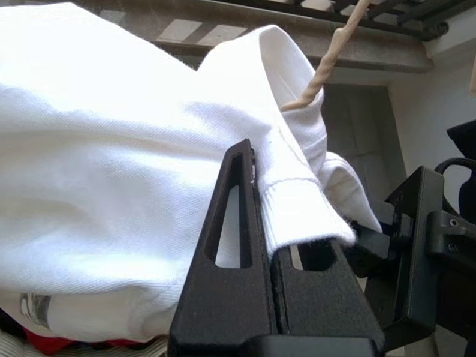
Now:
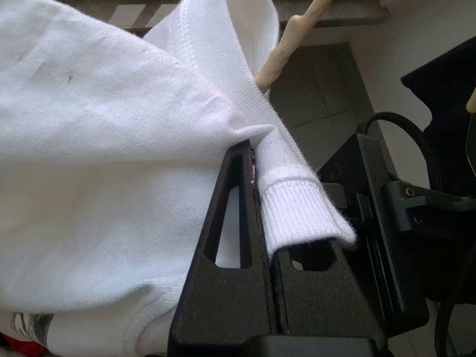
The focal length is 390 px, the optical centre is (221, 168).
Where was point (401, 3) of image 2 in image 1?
[448, 57]
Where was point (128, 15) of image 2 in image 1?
[183, 30]
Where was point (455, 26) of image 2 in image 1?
out of view
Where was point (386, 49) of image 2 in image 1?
[425, 99]
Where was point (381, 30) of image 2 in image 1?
[423, 80]
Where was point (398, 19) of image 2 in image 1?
[442, 72]
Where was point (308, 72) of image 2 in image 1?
[343, 109]
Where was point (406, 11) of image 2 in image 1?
[451, 65]
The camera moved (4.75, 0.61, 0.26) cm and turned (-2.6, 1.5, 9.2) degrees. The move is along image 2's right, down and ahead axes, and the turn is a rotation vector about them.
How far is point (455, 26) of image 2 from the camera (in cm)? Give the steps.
In image 1: out of view, so can't triangulate
Depth by eye ≈ 109.5 cm
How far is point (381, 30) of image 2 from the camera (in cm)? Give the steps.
In image 1: (423, 80)
Lens distortion: small
Without the rotation = (423, 80) rotated by (2.6, -1.5, -9.2) degrees = (395, 32)
Parallax in x = 395 - 381 = 14 px
Pixels from centre = 395 - 221 = 174 px
Depth = (focal length · move right - pixels from centre · move ahead) / parallax = (390 · 4.75 - 174 · 0.26) / 14 = (1852.5 - 45.24) / 14 = 1807.26 / 14 = 129.1 cm
